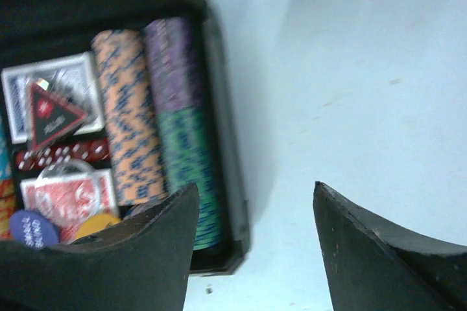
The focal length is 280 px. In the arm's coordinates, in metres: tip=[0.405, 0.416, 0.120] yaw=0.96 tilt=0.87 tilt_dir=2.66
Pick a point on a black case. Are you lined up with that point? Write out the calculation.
Black case: pixel (33, 30)
Where the gripper would land if it went straight down: (273, 172)
Offset right in the picture ≈ -0.184 m
Offset up in the picture ≈ 0.115 m
Picture right, in the arm's axes = (cos(yaw), sin(yaw)) = (cos(0.96), sin(0.96)) = (0.574, 0.819)
Picture up, in the arm's axes = (-sin(yaw), cos(yaw)) = (-0.819, 0.574)
Move = offset right × picture right + offset up × picture up = -0.184 × (0.574, 0.819) + 0.115 × (-0.819, 0.574) = (-0.200, -0.085) m
Goal = tip + move = (0.405, 0.416) + (-0.200, -0.085) = (0.205, 0.331) m
Length of the move = √((-0.200)² + (-0.085)²) = 0.217 m
Lined up (within 0.02 m)? 0.217 ≥ 0.02, so no
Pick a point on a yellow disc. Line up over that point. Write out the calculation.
Yellow disc: pixel (100, 221)
Where the gripper would land if it went straight down: (273, 172)
Offset right in the picture ≈ -0.147 m
Offset up in the picture ≈ -0.041 m
Picture right, in the arm's axes = (cos(yaw), sin(yaw)) = (cos(0.96), sin(0.96)) = (0.574, 0.819)
Picture up, in the arm's axes = (-sin(yaw), cos(yaw)) = (-0.819, 0.574)
Move = offset right × picture right + offset up × picture up = -0.147 × (0.574, 0.819) + (-0.041) × (-0.819, 0.574) = (-0.051, -0.144) m
Goal = tip + move = (0.405, 0.416) + (-0.051, -0.144) = (0.354, 0.272) m
Length of the move = √((-0.051)² + (-0.144)²) = 0.153 m
Lined up to begin with (within 0.02 m)? 0.153 ≥ 0.02, so no
